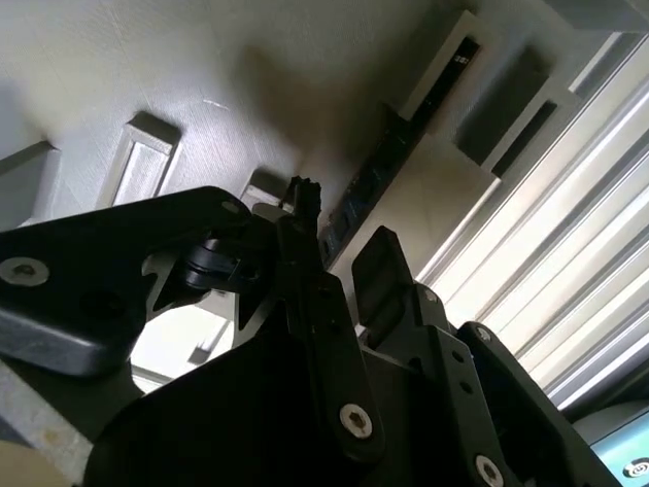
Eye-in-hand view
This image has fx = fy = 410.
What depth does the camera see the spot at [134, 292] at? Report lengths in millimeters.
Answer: 74 mm
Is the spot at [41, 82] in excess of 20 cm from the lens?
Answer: No
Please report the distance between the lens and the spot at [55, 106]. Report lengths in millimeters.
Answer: 145 mm
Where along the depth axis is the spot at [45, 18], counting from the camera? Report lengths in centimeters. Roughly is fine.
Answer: 13 cm
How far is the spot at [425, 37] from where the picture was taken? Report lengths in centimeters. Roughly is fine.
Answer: 14 cm
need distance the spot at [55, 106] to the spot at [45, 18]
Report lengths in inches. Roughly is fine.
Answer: 1 in
